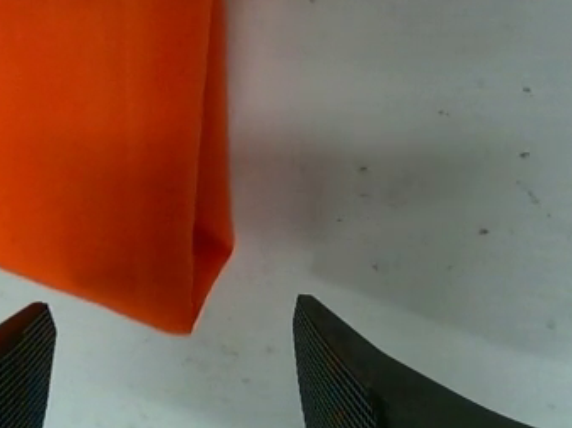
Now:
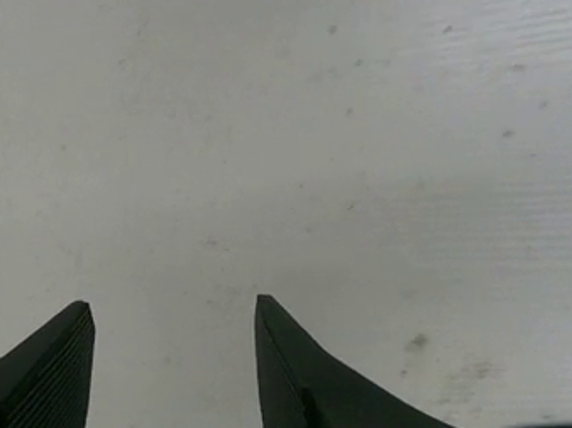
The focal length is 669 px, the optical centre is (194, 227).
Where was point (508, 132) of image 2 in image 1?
out of view
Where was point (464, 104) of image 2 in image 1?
out of view
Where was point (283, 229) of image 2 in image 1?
[326, 259]
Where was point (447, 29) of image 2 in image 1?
out of view
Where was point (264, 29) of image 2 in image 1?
out of view
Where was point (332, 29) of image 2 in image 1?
out of view
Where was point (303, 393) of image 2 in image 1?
on the gripper
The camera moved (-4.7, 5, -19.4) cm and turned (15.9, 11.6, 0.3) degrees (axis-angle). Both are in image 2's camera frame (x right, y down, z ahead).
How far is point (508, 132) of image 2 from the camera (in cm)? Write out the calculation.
Match in image 1: out of view, so can't triangulate
Depth by eye ≈ 30.5 cm
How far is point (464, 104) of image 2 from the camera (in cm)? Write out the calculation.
Match in image 1: out of view, so can't triangulate
Depth by eye ≈ 30.9 cm
